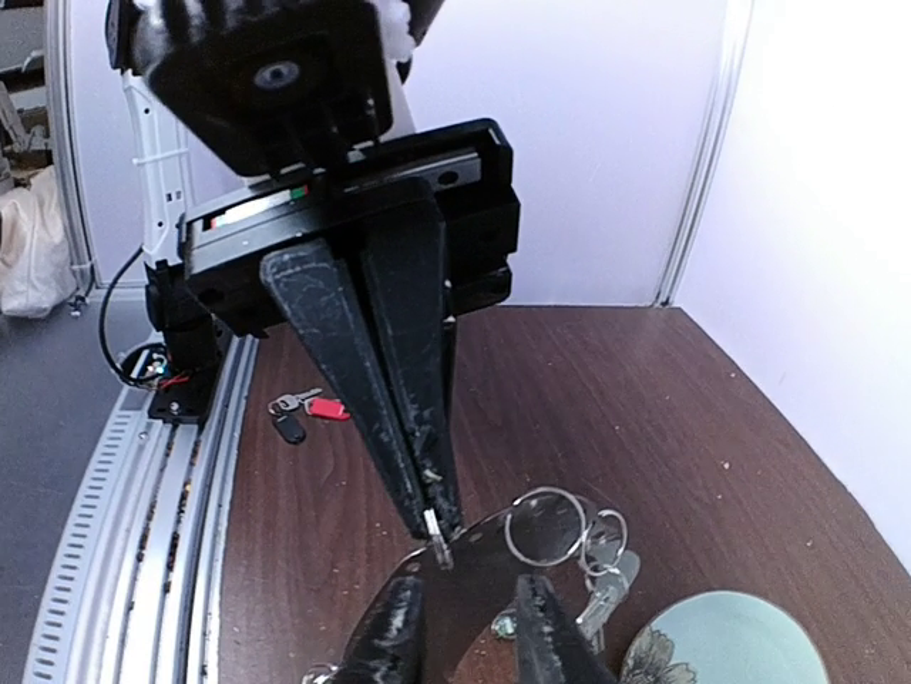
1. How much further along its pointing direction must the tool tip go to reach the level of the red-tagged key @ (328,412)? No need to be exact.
Estimated 14 in.
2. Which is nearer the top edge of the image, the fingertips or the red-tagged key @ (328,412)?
The red-tagged key @ (328,412) is closer to the top edge than the fingertips.
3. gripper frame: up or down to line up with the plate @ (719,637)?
The gripper should go down.
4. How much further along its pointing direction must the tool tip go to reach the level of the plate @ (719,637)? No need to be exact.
Estimated 5 in.
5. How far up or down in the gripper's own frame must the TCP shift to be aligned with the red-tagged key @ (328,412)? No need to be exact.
It's 7 in down.
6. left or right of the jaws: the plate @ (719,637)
Pretty sure it's right.
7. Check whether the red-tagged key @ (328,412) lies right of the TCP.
no
